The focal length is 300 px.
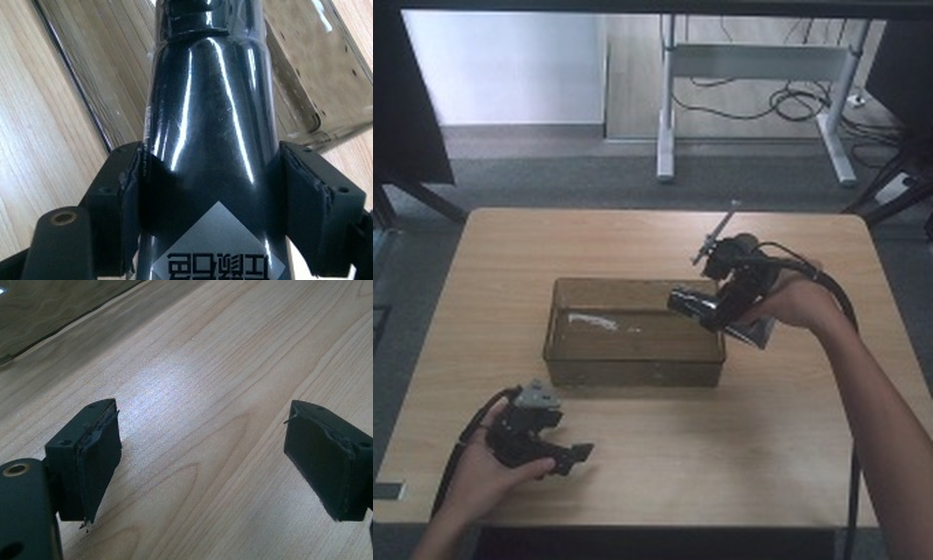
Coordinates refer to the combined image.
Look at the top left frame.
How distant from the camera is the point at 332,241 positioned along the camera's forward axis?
7.2 centimetres

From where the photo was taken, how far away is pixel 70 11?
0.246m

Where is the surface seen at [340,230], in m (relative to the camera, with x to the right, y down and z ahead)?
(0.037, 0.022, 0.071)

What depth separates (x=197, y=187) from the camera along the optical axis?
0.080 meters

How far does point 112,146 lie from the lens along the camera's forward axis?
239mm

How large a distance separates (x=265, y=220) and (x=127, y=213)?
1.43 inches

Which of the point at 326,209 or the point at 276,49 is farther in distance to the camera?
the point at 276,49

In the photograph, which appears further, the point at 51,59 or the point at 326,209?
the point at 51,59

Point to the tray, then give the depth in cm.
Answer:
[327,79], 20.8 cm

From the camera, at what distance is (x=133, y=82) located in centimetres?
24.3

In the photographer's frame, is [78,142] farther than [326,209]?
Yes

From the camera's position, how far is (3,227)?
23.5cm

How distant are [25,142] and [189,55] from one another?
0.661ft

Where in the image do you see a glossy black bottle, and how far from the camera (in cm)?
(210, 107), 8.5 cm

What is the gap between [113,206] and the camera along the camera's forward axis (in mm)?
69

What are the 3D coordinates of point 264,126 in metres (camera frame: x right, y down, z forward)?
(0.023, -0.004, 0.087)

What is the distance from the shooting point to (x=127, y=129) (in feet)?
0.789

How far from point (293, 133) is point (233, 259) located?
0.186 meters

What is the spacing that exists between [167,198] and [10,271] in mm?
40
